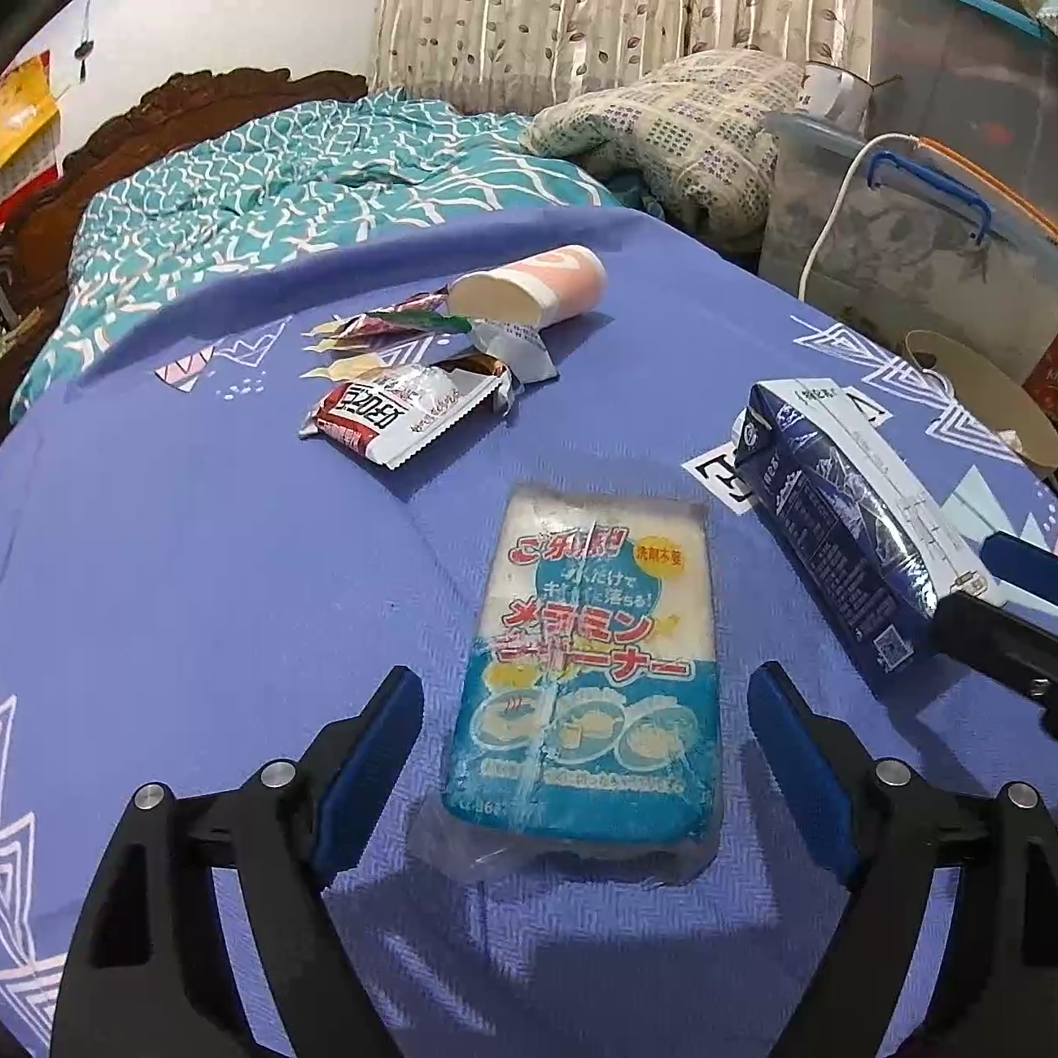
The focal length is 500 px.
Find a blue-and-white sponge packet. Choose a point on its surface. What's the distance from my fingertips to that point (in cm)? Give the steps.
Where the fingertips would meet: at (587, 675), depth ≈ 13.1 cm
Blue-and-white sponge packet: at (592, 666), depth ≈ 11.7 cm
Forward = object depth − fingertip depth = 11.7 − 13.1 = -1.4 cm
Right of the fingertips ≈ 0.1 cm
Down from the fingertips ≈ -0.6 cm
Straight-line distance = √(forward² + right² + down²) = √((-1.4)² + 0.1² + (-0.6)²) = 1.5 cm
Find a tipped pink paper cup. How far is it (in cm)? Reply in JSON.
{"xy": [537, 285], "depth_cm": 25.3}
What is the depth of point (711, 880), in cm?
11.5
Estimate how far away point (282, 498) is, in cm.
19.2
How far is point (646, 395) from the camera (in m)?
0.258
